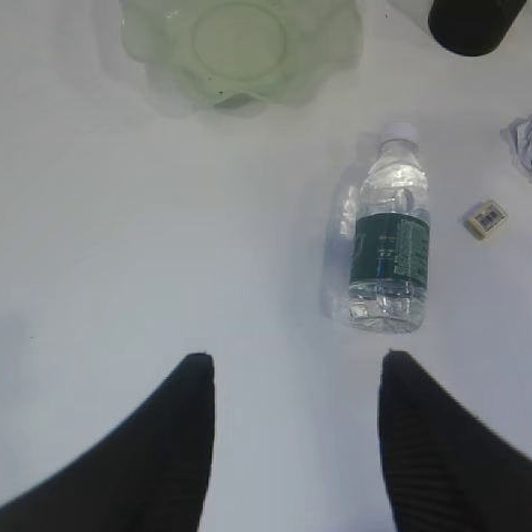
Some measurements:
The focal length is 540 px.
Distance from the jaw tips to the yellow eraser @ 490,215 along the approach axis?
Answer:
356 mm
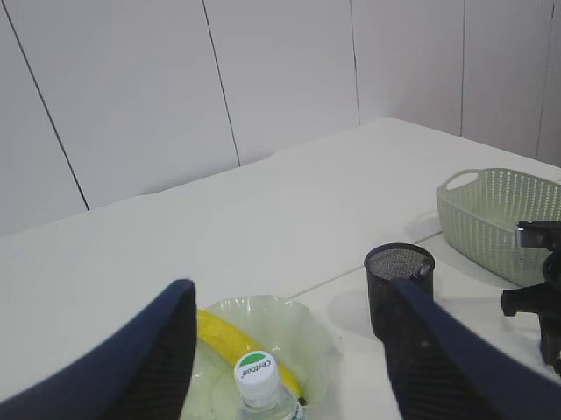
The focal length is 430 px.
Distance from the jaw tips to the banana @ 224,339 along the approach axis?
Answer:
330 mm
